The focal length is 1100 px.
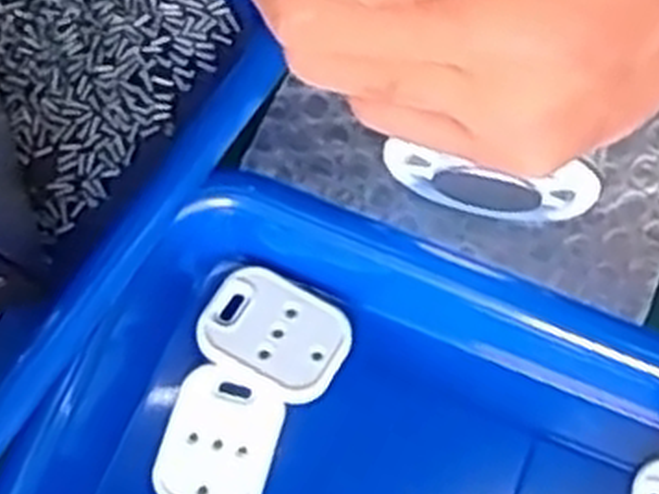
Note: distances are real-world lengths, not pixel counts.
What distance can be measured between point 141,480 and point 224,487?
0.076 ft

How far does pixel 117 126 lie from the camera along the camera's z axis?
32.7 cm

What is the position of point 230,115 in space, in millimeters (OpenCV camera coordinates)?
(-27, -36, 302)

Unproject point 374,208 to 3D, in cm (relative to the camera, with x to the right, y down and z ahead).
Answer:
(1.3, -1.1, 31.7)

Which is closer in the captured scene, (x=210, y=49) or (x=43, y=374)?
(x=43, y=374)

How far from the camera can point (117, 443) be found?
30.4 centimetres

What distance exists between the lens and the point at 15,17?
0.334 metres

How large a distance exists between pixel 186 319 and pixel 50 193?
5.4 cm

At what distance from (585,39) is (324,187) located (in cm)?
12.6

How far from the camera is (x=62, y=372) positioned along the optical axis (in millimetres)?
289

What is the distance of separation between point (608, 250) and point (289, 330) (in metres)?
0.093

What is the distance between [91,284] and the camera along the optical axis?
0.956 ft

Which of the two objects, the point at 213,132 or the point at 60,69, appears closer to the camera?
the point at 213,132

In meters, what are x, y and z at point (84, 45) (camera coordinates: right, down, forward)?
(-0.073, -0.060, 0.332)

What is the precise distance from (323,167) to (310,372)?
2.38 inches

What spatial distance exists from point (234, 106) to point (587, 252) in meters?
0.108

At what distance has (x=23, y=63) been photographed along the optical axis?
33.1 cm

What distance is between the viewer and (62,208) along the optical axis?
321 mm

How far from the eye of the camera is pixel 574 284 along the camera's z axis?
308 mm

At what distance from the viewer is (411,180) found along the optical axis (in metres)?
0.304
